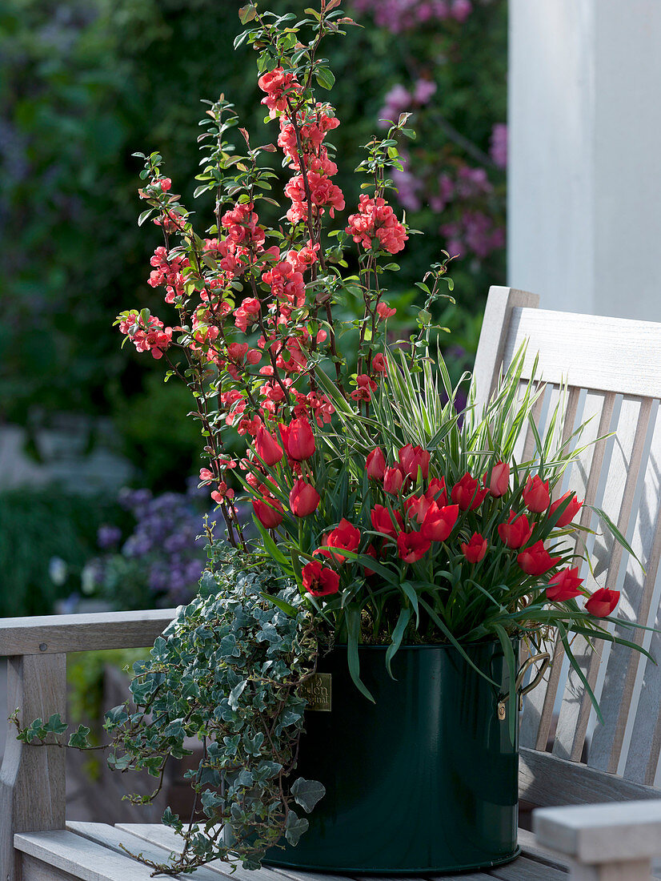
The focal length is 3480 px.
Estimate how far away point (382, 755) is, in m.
3.684
